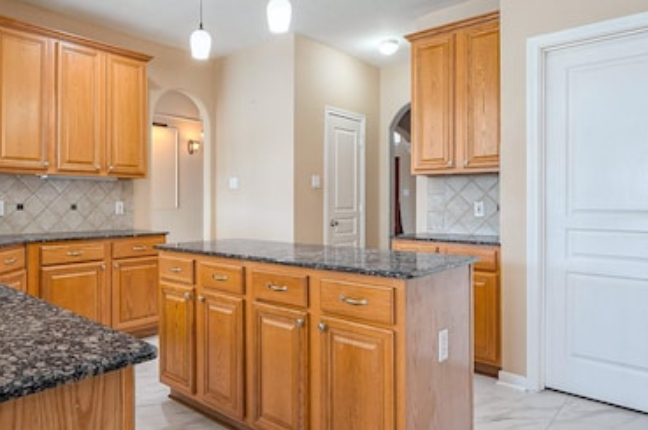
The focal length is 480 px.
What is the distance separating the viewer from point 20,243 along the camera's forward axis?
3.02 meters

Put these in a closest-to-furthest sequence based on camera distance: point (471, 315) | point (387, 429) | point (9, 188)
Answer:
point (387, 429), point (471, 315), point (9, 188)

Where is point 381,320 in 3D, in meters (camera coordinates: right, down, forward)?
(0.20, 0.39, 1.82)

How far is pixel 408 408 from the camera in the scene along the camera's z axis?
70.0 inches

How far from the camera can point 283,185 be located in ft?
15.0

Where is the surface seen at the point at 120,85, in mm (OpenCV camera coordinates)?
(-1772, -1123, 3878)

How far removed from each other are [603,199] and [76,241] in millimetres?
3445

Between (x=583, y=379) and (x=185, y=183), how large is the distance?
4.96 m

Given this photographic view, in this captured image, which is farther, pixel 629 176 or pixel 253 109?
pixel 253 109

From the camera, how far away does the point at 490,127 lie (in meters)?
3.52

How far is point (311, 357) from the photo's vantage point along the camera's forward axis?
6.64 feet

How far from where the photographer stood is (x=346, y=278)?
1912 millimetres

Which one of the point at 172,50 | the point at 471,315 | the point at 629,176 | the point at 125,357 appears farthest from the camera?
the point at 172,50

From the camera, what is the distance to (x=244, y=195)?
493 cm

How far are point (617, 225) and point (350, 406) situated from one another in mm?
1924

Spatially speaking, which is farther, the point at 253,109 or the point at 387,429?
the point at 253,109

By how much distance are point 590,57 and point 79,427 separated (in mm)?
3140

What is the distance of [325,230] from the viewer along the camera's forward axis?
4930mm

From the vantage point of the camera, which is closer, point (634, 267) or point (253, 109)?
point (634, 267)

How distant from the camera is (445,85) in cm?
371

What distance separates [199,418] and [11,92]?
2.64 meters

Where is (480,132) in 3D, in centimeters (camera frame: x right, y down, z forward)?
(108, -59, 357)

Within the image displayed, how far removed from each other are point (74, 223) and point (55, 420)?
368 centimetres
